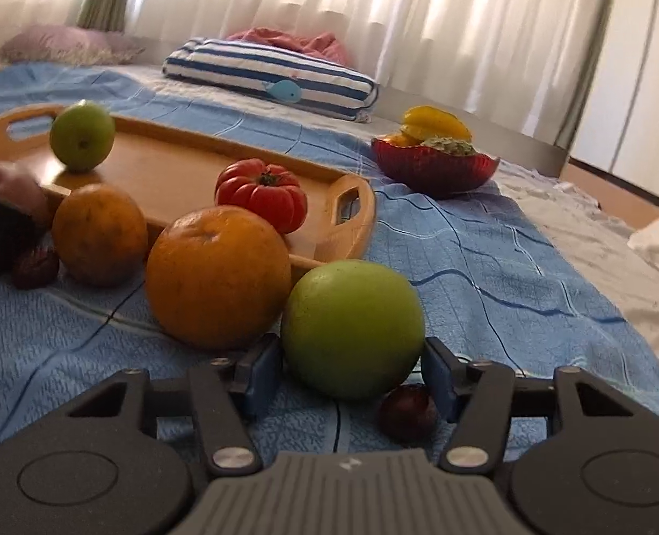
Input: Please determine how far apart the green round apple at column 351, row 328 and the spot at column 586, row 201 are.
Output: approximately 131 centimetres
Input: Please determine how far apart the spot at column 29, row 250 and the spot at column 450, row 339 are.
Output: approximately 22 centimetres
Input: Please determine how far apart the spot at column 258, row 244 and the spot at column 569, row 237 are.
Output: approximately 59 centimetres
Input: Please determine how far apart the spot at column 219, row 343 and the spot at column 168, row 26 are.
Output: approximately 191 centimetres
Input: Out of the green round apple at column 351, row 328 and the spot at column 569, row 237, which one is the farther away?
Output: the spot at column 569, row 237
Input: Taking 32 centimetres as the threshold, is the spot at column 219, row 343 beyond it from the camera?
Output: no
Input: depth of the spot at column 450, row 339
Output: approximately 20 centimetres
